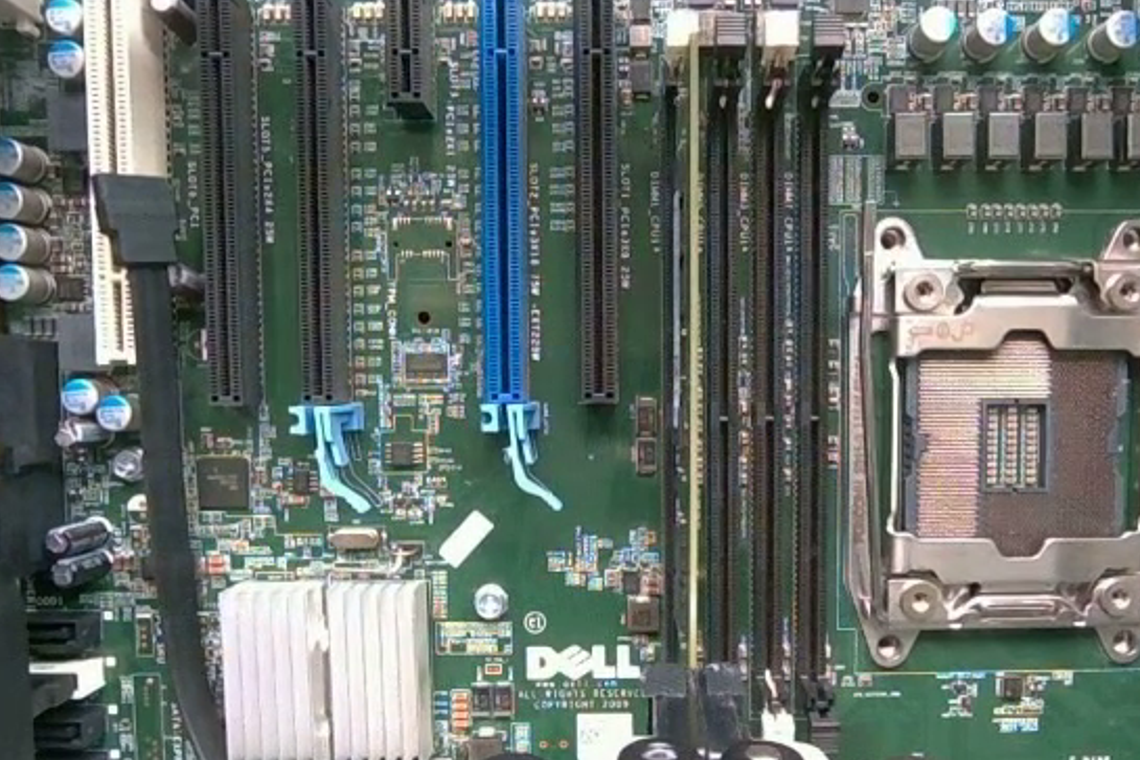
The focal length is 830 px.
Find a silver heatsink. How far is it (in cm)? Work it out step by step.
Position in the image: (327, 660)
Edges: (224, 678), (429, 670)
Apparent size = sqrt((429 - 224)**2 + (678 - 670)**2) = 205 px
True size ~ 4.5 cm
Distance = focal length * true size / apparent size = 830 * 4.5 / 205 = 18.2 cm
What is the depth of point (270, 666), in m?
0.184
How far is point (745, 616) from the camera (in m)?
0.191
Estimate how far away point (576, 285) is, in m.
0.189
